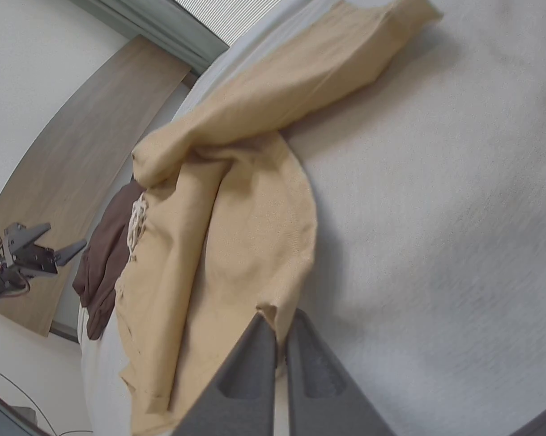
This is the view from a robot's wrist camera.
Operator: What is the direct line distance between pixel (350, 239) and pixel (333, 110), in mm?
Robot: about 85 mm
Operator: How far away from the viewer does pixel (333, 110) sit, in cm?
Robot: about 13.1 cm
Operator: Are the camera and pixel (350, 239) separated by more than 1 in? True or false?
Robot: true
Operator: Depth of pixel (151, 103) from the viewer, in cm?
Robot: about 101.6 cm
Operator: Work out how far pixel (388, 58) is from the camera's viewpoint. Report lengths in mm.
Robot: about 98 mm
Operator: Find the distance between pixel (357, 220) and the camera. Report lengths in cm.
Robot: about 9.2 cm
